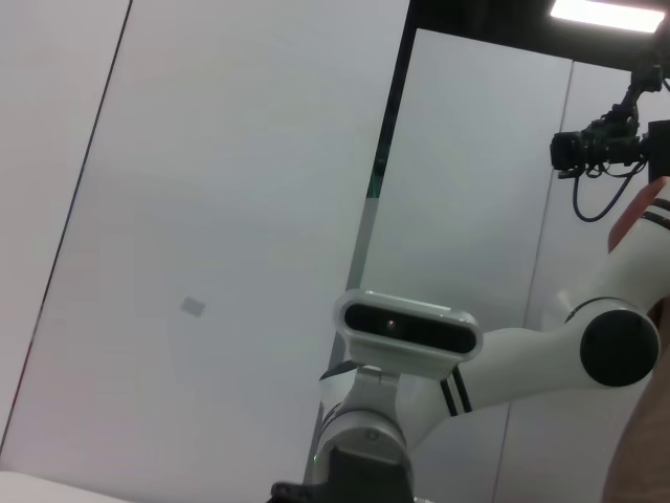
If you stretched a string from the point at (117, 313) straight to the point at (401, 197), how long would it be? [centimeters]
44.9 cm
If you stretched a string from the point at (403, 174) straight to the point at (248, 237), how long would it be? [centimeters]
25.9 cm
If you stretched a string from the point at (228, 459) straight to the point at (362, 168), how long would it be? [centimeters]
46.0 cm
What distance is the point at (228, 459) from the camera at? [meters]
0.887 m
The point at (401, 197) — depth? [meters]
0.980 m
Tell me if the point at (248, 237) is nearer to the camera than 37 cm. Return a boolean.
false
